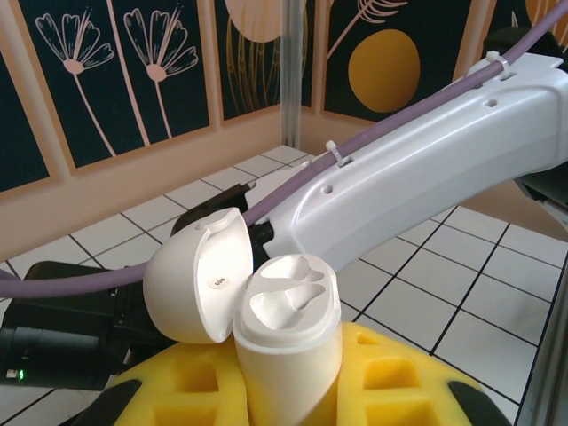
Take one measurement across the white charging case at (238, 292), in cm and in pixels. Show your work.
Real size ≈ 4.2 cm
Edges: (177, 232), (333, 386)
Size in the image = √((333 - 177)² + (386 - 232)²) = 219 px
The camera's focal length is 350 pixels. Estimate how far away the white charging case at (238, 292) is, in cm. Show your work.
Distance from the camera = focal length × real size / size in the image = 350 × 4.2 / 219 = 6.7 cm
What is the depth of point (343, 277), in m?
0.55
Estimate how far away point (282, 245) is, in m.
0.18
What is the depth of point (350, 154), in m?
0.19
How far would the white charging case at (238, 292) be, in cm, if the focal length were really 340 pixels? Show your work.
Distance from the camera = focal length × real size / size in the image = 340 × 4.2 / 219 = 6.5 cm
